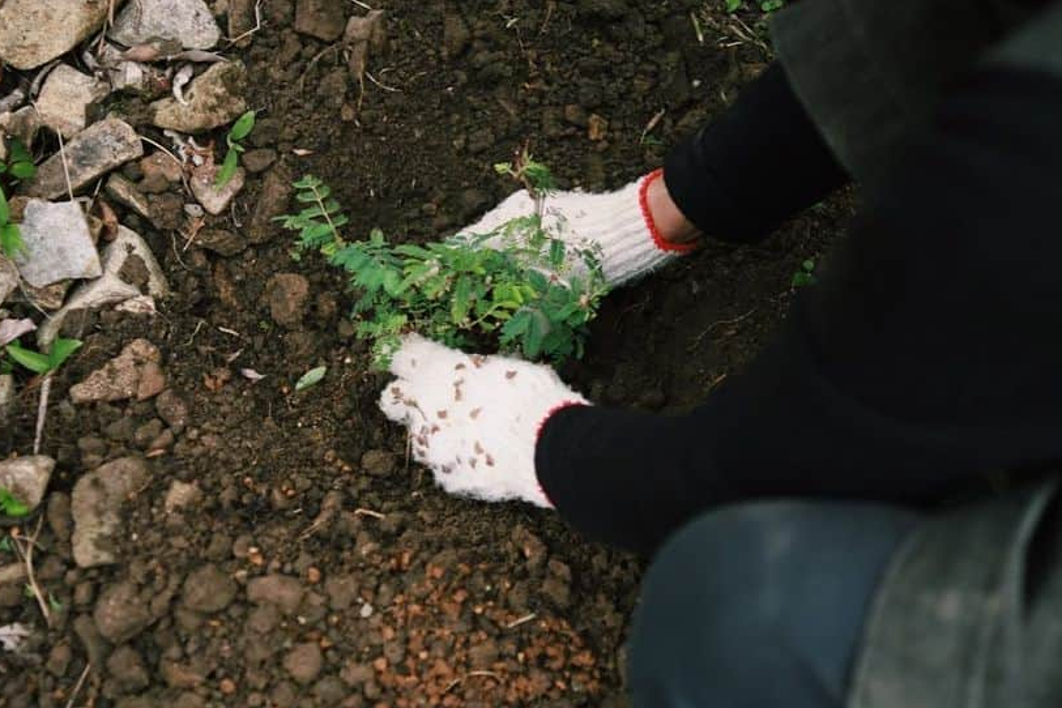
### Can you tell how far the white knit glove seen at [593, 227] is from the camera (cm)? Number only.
127.6

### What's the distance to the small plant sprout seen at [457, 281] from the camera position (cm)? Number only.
123.1

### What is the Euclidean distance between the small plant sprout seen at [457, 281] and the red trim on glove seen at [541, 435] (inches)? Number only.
5.0

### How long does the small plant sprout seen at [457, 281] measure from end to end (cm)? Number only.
23.5

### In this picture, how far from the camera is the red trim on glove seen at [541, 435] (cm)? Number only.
120.2

